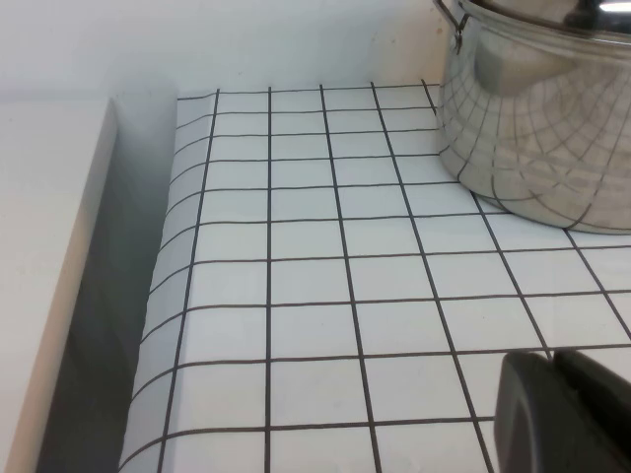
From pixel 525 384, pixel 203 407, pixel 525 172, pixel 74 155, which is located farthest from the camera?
pixel 74 155

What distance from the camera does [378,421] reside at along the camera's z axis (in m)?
0.289

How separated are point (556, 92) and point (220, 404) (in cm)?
25.6

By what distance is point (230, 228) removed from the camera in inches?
16.24

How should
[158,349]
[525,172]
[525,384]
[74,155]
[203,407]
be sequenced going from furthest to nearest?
[74,155], [525,172], [158,349], [203,407], [525,384]

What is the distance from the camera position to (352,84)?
1.928 feet

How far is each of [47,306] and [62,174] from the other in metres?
0.154

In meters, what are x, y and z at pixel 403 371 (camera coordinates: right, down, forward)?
(0.048, 0.067, 0.313)

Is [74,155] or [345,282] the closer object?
[345,282]

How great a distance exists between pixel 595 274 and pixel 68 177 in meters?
0.397

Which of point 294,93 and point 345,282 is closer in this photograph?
point 345,282

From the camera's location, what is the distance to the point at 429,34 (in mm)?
560

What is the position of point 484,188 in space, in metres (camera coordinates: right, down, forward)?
(0.122, -0.040, 0.422)

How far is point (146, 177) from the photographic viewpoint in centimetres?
64.6

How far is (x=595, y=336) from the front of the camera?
32.8 centimetres

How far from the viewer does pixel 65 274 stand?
408mm

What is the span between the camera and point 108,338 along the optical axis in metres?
0.727

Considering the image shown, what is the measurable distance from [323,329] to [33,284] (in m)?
0.197

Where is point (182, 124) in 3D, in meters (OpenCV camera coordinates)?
(-0.118, -0.110, 0.544)

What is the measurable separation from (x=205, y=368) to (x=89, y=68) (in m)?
0.373

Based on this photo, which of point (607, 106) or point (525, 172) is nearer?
point (607, 106)

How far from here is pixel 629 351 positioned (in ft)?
1.047

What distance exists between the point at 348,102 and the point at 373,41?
0.063 m
